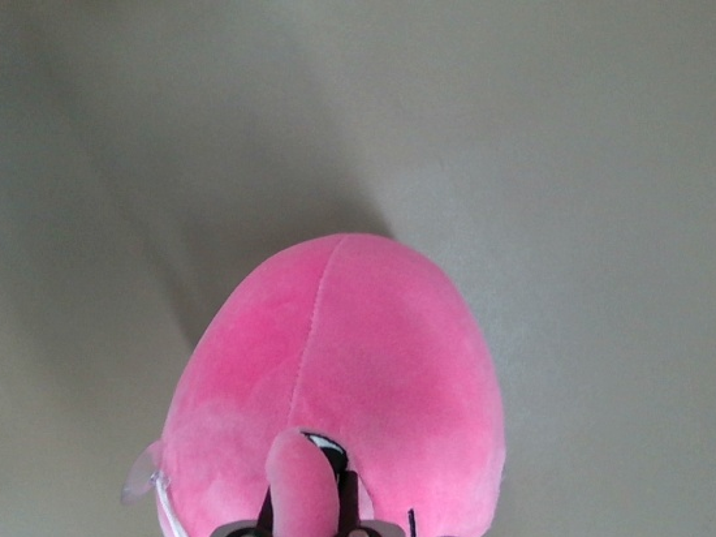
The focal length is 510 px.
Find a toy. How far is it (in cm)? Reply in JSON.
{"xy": [346, 342], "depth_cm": 18.9}
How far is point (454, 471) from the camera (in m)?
0.183
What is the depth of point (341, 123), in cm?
35.2
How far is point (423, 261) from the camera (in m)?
0.238
